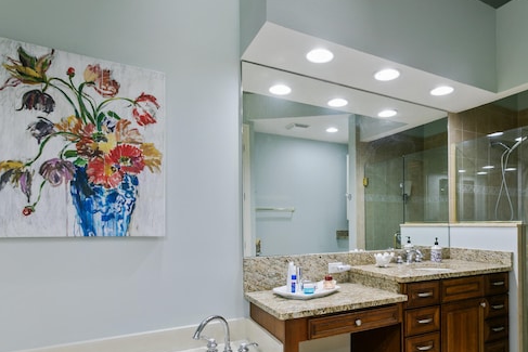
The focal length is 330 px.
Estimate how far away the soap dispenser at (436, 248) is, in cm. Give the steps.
Endpoints: (436, 237), (436, 262)
Real span ~ 22.2 cm
Span in pixels = 262 - 237 = 25 px
Distance = focal length * real span / span in pixels = 330 * 22.2 / 25 = 293.0 cm
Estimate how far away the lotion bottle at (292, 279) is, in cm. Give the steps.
Endpoints: (292, 261), (292, 293)
Real span ~ 20.5 cm
Span in pixels = 293 - 261 = 32 px
Distance = focal length * real span / span in pixels = 330 * 20.5 / 32 = 211.4 cm
